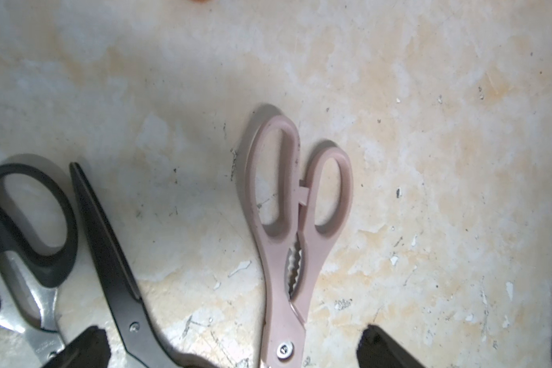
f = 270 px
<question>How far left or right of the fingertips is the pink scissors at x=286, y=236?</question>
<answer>right by 2.6 cm</answer>
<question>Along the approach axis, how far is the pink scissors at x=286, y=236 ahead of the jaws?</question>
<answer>about 6.1 cm</answer>
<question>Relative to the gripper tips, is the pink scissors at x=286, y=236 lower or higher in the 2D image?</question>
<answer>higher</answer>
